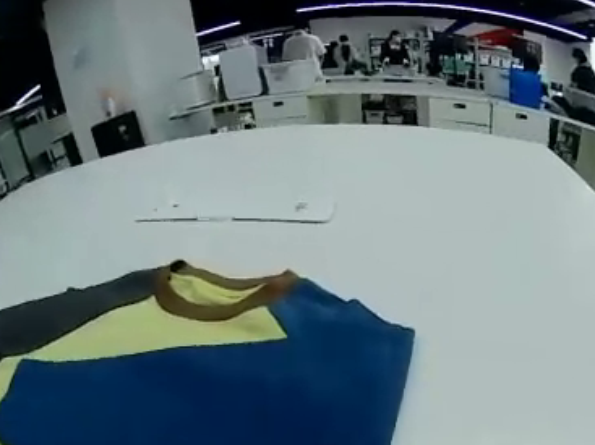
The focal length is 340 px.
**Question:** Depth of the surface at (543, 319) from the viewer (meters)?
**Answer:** Around 0.223m.

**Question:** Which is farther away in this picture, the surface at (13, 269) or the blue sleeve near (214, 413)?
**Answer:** The surface at (13, 269).

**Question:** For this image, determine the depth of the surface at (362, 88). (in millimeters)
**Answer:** Around 2266mm.

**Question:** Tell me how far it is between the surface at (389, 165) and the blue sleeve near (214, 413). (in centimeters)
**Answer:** Around 50.2cm.

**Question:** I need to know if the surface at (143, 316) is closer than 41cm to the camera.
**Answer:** Yes.

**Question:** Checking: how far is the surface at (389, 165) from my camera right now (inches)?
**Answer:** Around 22.8in.

